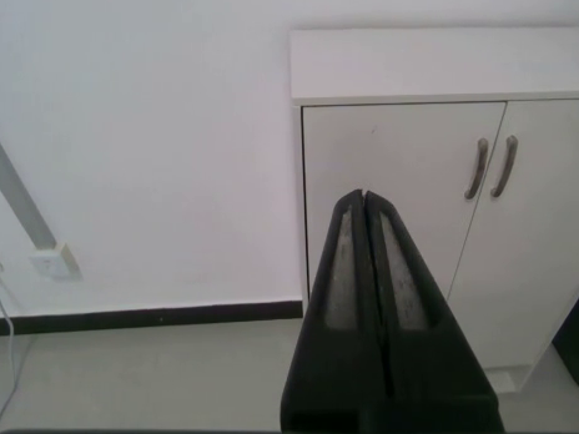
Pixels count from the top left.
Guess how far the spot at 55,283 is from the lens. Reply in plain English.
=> 43.2 inches or so.
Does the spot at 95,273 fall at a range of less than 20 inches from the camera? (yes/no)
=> No.
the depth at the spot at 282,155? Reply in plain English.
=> I'd estimate 33.4 inches.
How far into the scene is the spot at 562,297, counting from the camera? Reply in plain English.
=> 28.8 inches.
